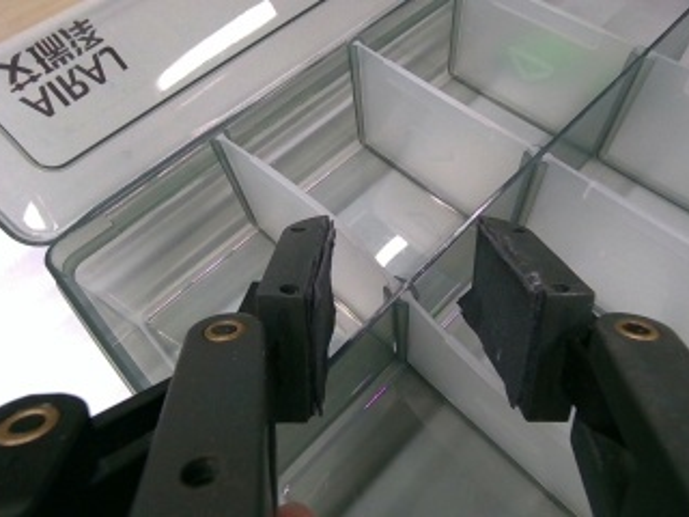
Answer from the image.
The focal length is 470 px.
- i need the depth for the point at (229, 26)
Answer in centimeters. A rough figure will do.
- Around 22cm
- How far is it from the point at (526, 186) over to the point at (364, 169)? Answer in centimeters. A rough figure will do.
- Around 6cm
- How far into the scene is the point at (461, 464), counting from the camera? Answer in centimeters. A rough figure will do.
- Around 11cm
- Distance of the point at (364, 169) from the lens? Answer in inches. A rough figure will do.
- Around 6in
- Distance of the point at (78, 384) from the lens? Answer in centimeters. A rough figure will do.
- Around 14cm
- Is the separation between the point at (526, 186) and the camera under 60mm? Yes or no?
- No
